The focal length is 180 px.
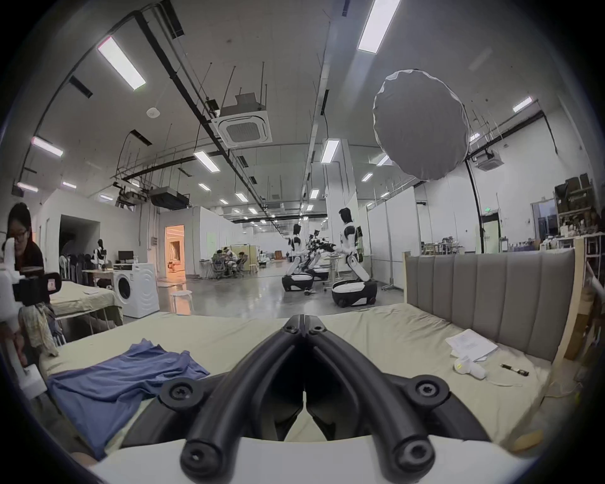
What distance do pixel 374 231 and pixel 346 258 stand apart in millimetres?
1795

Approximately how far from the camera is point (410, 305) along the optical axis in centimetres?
106.3

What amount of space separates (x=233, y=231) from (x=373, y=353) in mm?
8771

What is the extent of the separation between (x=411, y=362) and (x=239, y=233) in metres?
8.983

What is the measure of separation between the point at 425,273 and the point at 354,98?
568.6 cm

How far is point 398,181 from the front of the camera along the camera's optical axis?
873.9 centimetres

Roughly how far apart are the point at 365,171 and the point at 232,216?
7121 mm

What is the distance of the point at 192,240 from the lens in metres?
6.863

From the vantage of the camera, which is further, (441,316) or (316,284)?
(316,284)

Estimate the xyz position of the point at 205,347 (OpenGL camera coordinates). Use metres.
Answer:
(-0.455, -0.499, -0.674)

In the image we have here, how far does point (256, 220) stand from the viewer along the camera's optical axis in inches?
330.47

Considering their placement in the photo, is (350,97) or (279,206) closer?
(350,97)

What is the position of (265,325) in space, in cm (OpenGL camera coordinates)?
(-22.2, -50.9, -100.5)

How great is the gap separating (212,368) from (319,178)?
801.2cm

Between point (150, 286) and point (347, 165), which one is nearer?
point (150, 286)

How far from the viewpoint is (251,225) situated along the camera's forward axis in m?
8.618

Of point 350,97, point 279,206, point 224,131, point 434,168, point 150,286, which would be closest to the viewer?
point 434,168

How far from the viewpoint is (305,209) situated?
28.518 ft

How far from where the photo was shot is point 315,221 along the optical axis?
338.17 inches

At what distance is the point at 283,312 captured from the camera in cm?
269.6

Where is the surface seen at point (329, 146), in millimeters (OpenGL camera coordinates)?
(703, 2450, -4119)

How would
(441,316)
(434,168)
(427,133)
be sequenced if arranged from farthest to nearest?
1. (434,168)
2. (427,133)
3. (441,316)

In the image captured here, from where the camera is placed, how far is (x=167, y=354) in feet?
1.730
